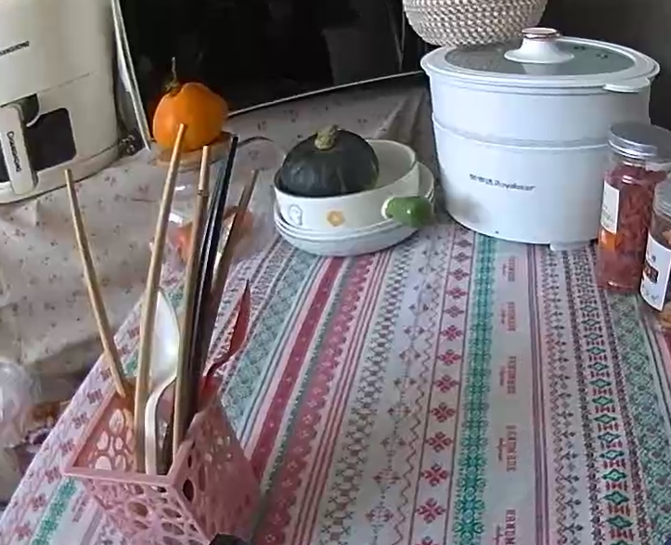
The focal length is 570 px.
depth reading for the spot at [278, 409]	42.7cm.
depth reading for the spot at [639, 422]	34.2cm.
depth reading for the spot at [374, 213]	55.2cm.
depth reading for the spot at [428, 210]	52.4cm.
